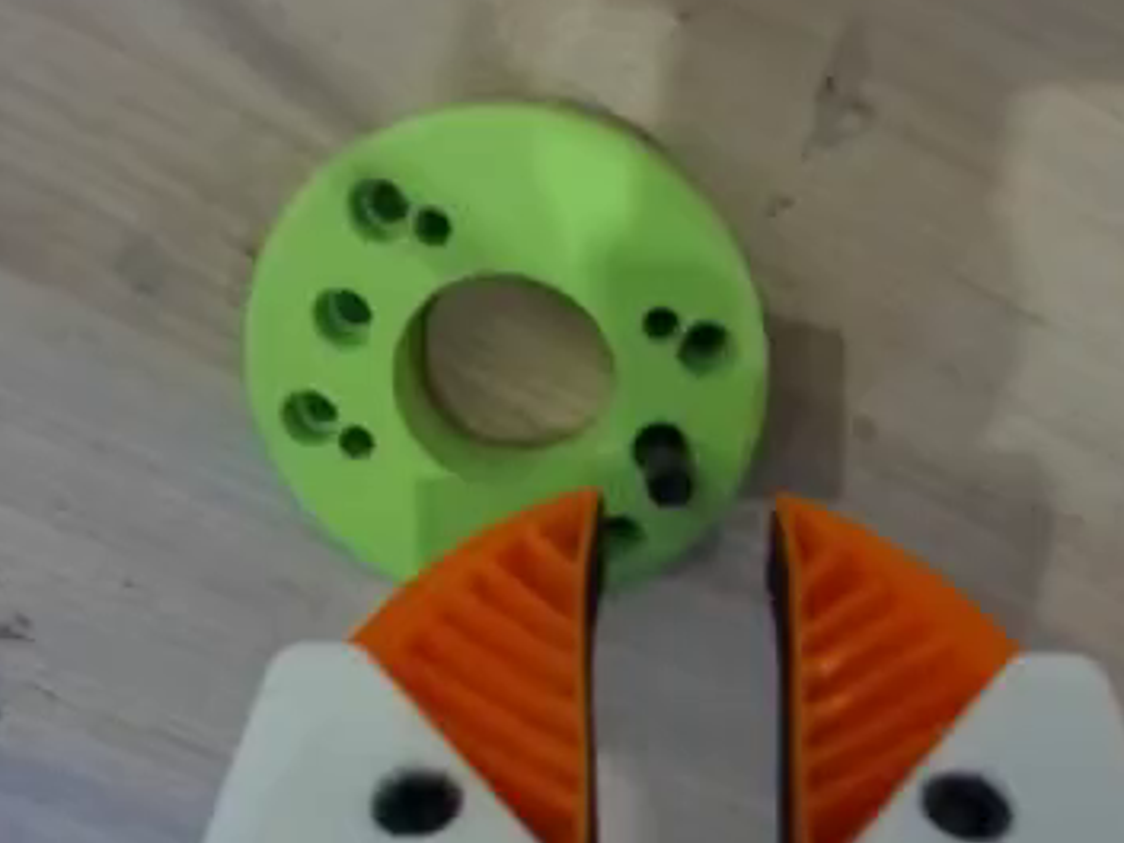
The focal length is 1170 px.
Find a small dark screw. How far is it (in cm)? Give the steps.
Pixel: (668, 458)
Edges: (664, 426), (664, 506)
Span in the image = 506 − 426 = 80 px
Real span ≈ 1.4 cm
Depth = focal length × real span / span in the image = 1170 × 1.4 / 80 = 20.5 cm
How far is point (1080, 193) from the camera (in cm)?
20.3
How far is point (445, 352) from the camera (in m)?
0.212
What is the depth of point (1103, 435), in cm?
22.1
